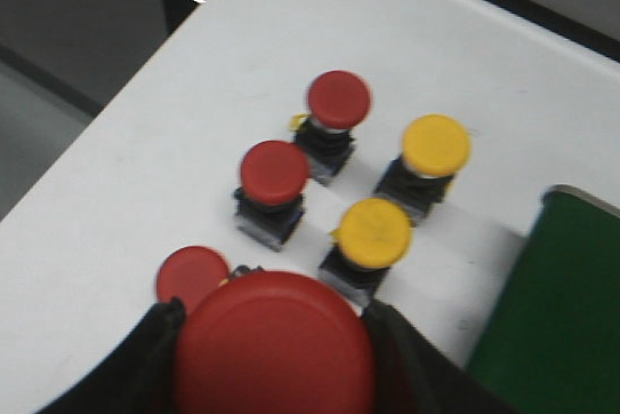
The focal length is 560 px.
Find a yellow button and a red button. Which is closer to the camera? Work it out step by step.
Yellow button: pixel (435, 141), depth ~ 31.0 cm
Red button: pixel (273, 387), depth ~ 10.3 cm
Comparison: 10.3 < 31.0
Closer: red button
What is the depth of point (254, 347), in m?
0.105
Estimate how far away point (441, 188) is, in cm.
33.9
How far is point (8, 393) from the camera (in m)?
0.323
